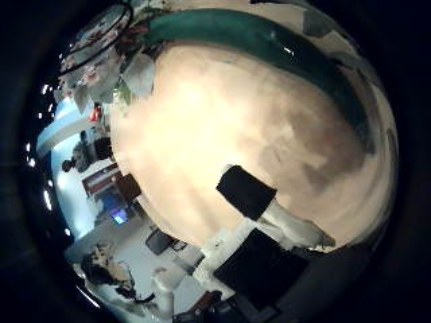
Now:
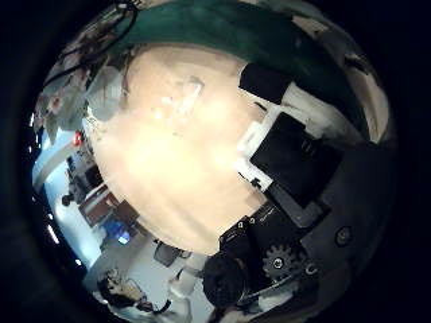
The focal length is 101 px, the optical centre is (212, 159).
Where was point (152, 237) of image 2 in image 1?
[150, 222]
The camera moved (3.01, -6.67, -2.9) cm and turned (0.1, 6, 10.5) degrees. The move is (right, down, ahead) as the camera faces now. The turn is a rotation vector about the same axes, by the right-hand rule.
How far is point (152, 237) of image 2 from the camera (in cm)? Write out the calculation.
In image 1: (150, 222)
Lens distortion: too large to triangulate
Depth ≈ 191.1 cm
